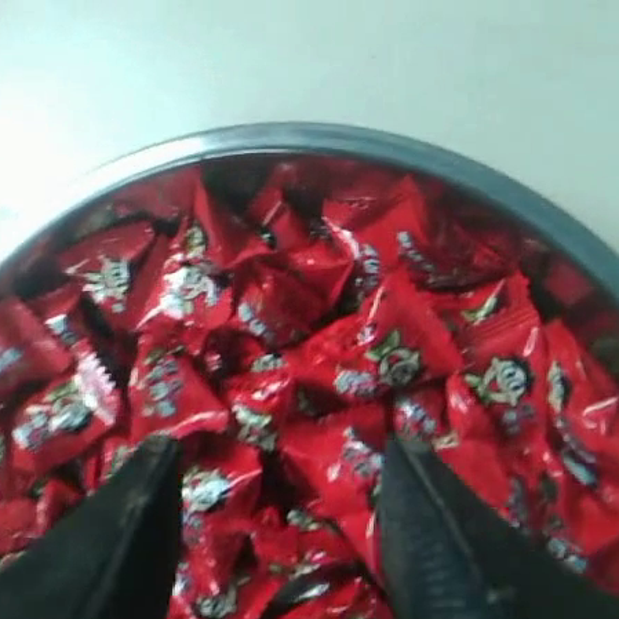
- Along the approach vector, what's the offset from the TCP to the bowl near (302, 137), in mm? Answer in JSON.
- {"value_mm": 78}
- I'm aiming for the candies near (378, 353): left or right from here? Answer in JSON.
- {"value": "right"}
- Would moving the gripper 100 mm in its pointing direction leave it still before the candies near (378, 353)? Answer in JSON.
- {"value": false}
